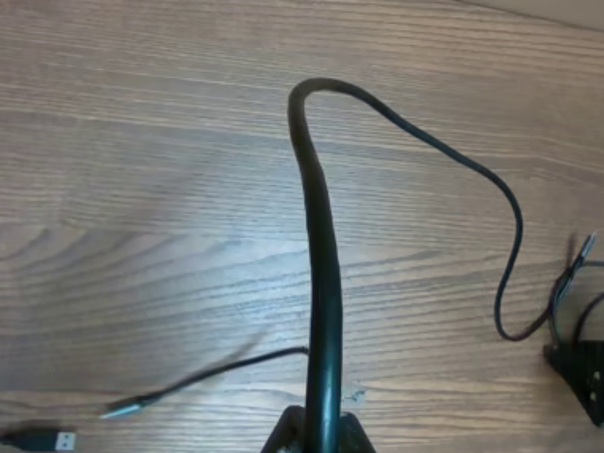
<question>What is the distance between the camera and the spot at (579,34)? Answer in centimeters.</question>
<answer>56.3 centimeters</answer>
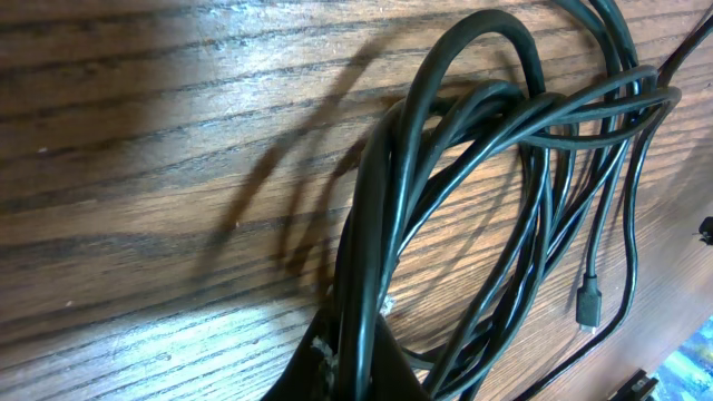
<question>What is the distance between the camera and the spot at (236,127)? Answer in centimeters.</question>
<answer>7.4 centimeters</answer>
